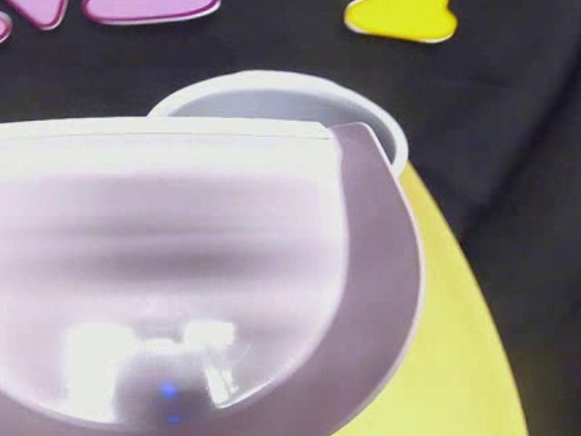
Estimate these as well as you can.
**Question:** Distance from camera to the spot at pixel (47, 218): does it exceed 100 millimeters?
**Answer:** Yes.

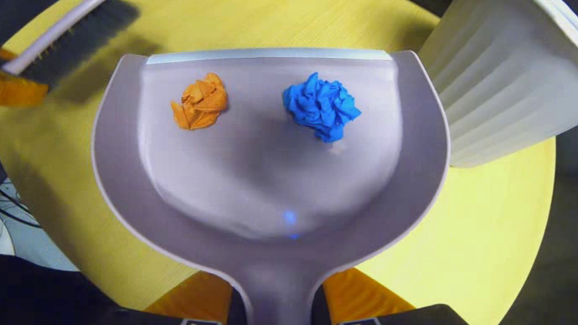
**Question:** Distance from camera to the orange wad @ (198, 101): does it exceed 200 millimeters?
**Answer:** No.

